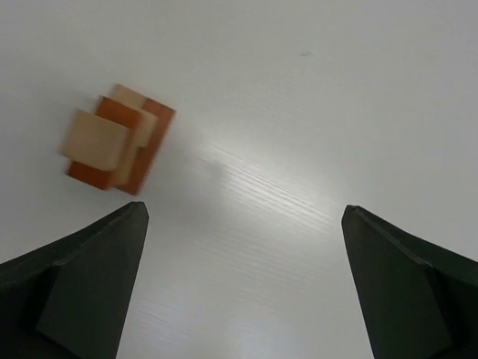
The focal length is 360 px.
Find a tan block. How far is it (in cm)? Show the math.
Location: (94, 142)
Opposite edges: (87, 164), (103, 119)
Apparent size = sqrt((103 - 87)^2 + (164 - 119)^2) = 48 px
Real size ≈ 2.9 cm
Depth = focal length * real size / apparent size = 360 * 2.9 / 48 = 21.8 cm
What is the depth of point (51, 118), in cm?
33.2
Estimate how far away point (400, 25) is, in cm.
39.6
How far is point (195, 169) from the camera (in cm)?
35.8
